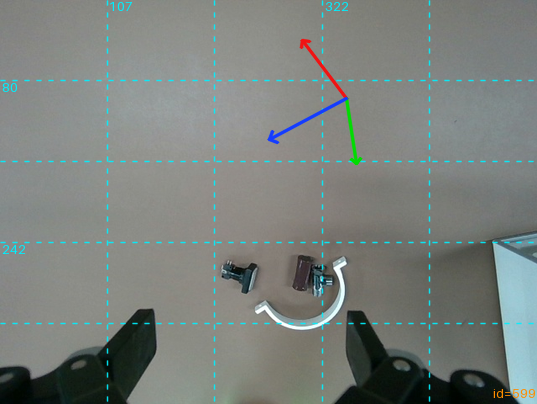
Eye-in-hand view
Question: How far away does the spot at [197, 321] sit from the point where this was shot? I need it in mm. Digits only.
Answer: 659

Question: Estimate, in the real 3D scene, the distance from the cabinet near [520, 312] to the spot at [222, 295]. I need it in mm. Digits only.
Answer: 530

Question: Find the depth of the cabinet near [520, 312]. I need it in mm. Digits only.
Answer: 548

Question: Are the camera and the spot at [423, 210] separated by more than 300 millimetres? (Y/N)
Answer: Y

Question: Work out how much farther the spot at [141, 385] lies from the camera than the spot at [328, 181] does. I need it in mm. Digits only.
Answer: 108

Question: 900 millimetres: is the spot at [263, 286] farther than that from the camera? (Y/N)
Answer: N

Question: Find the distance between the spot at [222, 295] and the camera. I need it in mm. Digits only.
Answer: 644

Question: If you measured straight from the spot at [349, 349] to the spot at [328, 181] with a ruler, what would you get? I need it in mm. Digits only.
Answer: 462

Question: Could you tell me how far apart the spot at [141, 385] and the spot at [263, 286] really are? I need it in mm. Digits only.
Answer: 356

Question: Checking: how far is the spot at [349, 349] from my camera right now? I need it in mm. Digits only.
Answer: 144

